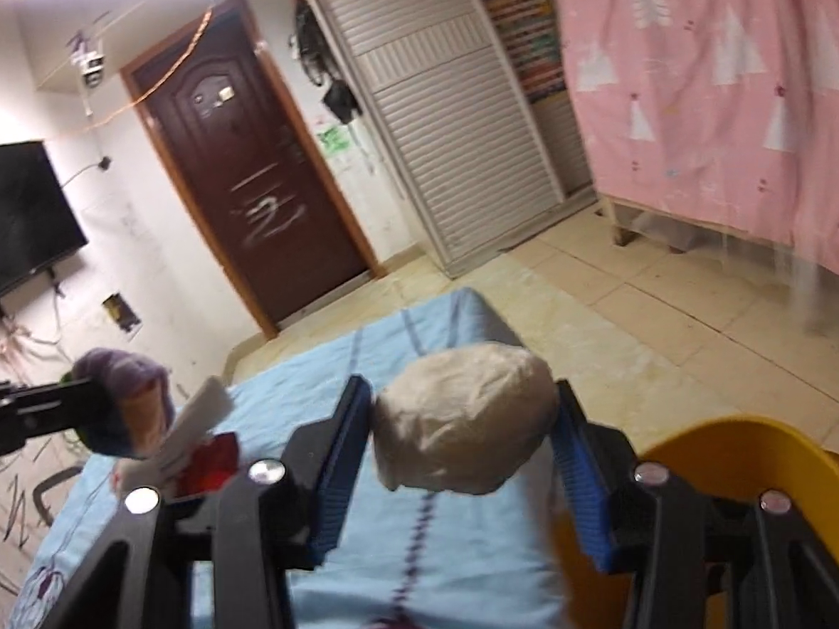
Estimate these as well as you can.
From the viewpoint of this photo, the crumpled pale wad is 9 centimeters away.
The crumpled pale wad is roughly 5 centimeters across.
